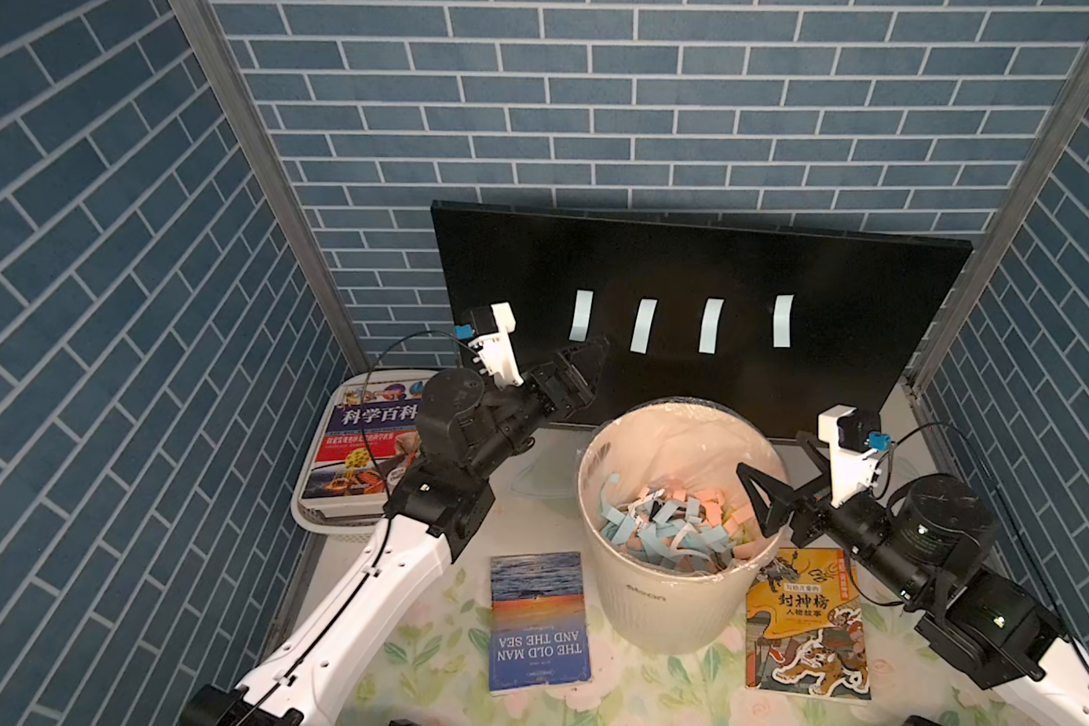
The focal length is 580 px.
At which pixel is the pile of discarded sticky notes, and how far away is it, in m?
(672, 527), 0.857 m
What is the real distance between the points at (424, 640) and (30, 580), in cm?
45.7
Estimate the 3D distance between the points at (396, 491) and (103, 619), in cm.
38.4
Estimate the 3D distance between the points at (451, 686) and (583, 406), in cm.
50.8
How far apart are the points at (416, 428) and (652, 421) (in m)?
0.366
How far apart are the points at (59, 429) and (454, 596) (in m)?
0.528
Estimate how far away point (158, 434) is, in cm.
69.6
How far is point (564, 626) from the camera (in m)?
0.883
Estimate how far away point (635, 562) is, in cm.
64.1
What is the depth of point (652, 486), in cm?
90.3
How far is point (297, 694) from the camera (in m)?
0.409
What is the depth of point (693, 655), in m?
0.870
